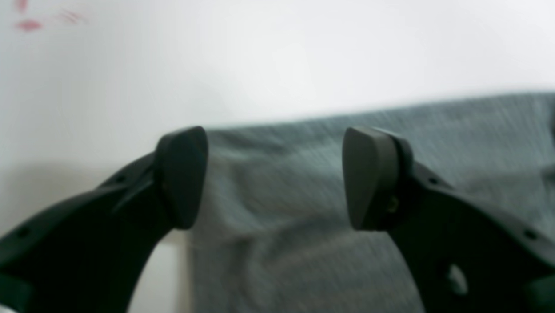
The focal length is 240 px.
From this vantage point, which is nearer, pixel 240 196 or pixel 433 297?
pixel 433 297

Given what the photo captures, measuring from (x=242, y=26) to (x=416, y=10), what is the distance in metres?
0.17

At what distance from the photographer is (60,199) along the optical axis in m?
0.20

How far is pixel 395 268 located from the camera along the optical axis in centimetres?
20.9

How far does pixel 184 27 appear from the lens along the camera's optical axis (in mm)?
215

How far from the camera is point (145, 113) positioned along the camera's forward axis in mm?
208

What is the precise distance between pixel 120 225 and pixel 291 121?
0.539 ft

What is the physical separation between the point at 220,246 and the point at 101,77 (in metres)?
0.18

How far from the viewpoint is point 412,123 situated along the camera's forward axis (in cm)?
21.7

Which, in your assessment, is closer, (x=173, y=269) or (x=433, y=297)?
(x=433, y=297)

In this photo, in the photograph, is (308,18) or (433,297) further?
(308,18)

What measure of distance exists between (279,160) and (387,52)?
14.0 centimetres

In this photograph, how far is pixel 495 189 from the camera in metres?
0.21

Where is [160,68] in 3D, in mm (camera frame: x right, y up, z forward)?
(-102, 76, 212)

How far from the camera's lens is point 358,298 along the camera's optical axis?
0.20m

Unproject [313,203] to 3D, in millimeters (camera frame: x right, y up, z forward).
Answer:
(31, -40, 204)

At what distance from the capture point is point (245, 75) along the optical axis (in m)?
0.21

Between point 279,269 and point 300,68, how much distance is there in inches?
6.84

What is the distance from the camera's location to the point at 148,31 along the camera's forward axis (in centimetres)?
21.5

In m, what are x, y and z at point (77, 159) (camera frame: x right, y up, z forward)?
(-0.169, -0.002, 0.205)

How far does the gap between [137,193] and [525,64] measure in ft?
1.10
